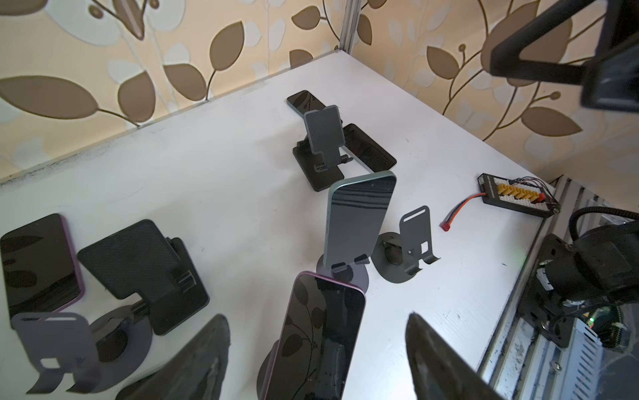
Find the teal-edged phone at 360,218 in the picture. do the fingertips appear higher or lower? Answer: lower
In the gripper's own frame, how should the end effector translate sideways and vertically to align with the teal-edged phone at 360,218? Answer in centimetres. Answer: right: 4.6 centimetres and down: 4.2 centimetres
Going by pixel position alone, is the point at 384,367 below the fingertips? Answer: yes
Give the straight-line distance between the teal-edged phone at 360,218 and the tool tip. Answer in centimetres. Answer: approx. 16.0 centimetres
